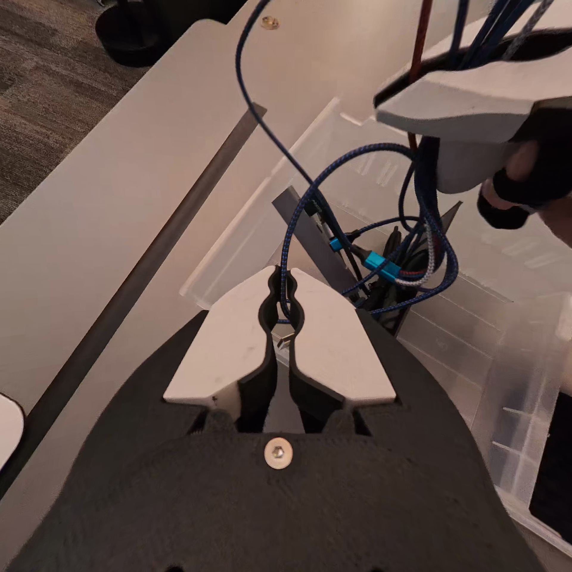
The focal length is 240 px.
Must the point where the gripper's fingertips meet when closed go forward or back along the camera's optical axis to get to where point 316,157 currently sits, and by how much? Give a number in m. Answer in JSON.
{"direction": "forward", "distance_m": 0.092}

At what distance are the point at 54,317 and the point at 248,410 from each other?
0.278 metres

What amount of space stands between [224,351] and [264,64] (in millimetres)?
453

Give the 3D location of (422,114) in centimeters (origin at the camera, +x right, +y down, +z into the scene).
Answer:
(5.8, -7.3, 10.2)

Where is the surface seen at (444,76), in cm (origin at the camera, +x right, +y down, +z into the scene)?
(6.3, -8.4, 9.6)

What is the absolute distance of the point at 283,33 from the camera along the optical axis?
1.336 ft

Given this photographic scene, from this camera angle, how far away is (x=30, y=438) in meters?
0.212

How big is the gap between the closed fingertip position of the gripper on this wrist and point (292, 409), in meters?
0.157

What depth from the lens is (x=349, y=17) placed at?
439 mm

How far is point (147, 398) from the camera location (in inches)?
2.52

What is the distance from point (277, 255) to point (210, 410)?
224mm

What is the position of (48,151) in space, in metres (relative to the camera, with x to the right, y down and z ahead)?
(-1.102, -0.622, 1.113)

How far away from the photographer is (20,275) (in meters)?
0.251

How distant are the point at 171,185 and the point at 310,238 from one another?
0.666ft

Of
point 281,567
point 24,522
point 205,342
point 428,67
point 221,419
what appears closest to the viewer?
point 281,567

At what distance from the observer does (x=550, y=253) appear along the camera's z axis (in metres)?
0.212

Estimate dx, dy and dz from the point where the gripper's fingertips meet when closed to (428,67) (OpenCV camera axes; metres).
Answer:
(0.062, -0.085, -0.040)

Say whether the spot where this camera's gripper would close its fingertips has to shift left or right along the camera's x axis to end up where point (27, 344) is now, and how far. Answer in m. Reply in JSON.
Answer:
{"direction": "left", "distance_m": 0.250}

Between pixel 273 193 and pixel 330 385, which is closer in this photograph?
pixel 330 385

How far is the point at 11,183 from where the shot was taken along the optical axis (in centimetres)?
105.9

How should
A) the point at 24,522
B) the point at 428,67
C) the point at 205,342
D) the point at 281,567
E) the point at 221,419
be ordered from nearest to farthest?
the point at 281,567, the point at 221,419, the point at 205,342, the point at 428,67, the point at 24,522

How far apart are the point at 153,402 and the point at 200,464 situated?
0.024 metres

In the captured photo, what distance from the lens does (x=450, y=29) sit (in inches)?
17.63

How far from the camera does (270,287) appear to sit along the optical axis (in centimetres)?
10.8

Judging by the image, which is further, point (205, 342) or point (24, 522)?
point (24, 522)

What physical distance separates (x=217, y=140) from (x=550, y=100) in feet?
1.053
